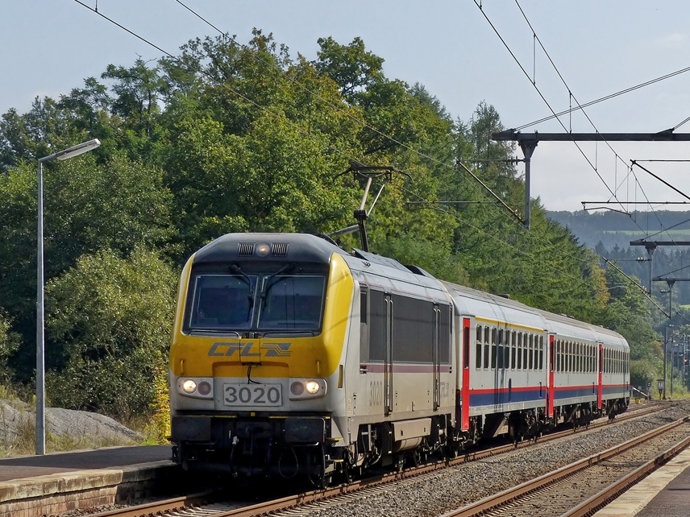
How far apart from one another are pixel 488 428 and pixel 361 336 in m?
11.4

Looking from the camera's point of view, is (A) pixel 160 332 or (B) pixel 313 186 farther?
(B) pixel 313 186

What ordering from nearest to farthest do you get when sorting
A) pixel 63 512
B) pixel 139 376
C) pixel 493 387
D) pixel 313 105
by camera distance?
1. pixel 63 512
2. pixel 493 387
3. pixel 139 376
4. pixel 313 105

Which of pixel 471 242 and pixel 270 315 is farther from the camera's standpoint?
pixel 471 242

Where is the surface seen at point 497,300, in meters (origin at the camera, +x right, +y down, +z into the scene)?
(3.53, 0.98, 28.40)

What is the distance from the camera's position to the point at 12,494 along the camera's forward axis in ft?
42.9

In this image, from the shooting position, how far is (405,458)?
2136 cm

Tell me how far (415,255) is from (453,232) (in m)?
16.9

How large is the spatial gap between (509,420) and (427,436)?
10.2 metres

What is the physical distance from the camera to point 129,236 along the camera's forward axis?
51.1 m

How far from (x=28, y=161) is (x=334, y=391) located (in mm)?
58148

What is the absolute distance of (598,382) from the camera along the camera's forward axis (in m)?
43.1

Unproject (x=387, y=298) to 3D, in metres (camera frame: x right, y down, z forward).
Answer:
(0.63, 0.59, 18.28)

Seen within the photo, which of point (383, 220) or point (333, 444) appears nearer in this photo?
point (333, 444)

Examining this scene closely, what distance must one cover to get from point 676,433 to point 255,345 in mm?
24339

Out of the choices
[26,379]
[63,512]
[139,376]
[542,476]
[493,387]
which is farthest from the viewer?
[26,379]

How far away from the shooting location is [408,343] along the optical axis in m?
19.3

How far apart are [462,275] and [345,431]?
42.6m

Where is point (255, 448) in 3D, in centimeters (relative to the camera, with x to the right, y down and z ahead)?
(-114, 244, 1587)

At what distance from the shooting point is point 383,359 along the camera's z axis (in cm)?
1788

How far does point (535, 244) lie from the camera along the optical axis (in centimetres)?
7258

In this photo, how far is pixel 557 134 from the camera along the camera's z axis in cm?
2281

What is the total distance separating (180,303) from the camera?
16442 mm
